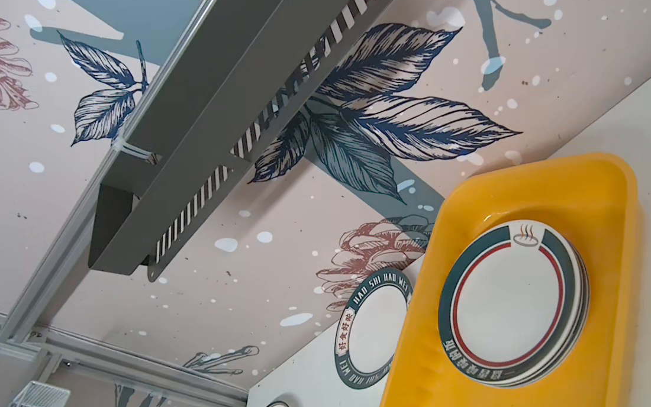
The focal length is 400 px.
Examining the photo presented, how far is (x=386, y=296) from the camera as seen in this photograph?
64.4cm

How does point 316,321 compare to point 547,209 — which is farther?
point 316,321

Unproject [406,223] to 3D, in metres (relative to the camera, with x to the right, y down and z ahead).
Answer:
(0.133, 0.031, 0.619)

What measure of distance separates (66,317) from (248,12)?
63.0cm

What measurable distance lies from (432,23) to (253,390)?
0.751 m

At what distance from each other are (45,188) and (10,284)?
0.682 ft

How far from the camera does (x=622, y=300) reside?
285 mm

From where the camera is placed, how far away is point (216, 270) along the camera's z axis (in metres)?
0.699

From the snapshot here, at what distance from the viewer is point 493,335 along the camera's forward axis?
1.383ft

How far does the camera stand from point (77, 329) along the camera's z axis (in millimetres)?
792

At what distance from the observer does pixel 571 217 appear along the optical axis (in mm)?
426

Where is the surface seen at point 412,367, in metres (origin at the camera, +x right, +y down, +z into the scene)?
(0.108, 0.185, 0.467)

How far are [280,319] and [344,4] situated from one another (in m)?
0.599

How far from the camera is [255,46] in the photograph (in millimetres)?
293

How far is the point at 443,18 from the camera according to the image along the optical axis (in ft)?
1.435

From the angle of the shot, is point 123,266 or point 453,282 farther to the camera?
point 453,282

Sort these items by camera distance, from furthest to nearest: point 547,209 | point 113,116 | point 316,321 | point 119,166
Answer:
point 316,321, point 113,116, point 119,166, point 547,209

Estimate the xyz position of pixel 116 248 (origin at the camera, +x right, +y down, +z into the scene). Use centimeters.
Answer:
(-19.3, 4.0, 42.2)

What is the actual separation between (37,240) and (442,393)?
1.983ft

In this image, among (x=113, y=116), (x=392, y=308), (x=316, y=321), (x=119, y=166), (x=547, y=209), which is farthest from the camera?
(x=316, y=321)

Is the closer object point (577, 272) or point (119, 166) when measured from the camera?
point (577, 272)

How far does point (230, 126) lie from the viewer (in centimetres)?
34.1

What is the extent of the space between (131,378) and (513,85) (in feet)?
2.694
